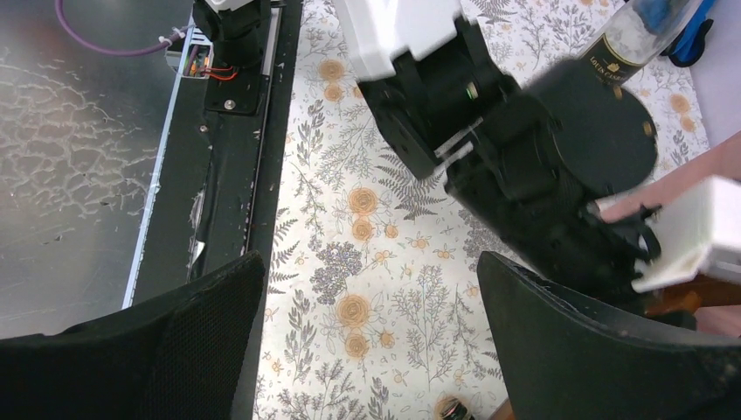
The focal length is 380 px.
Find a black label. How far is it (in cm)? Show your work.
Location: (613, 69)
Endpoints: (589, 47), (627, 78)
Span in pixels = √((627 - 589)² + (78 - 47)²) = 49 px
Real span ≈ 7.3 cm
Distance from the camera = focal length · real span / span in pixels = 380 · 7.3 / 49 = 56.6 cm
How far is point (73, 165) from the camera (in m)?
0.484
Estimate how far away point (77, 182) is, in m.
0.478
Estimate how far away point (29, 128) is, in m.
0.491
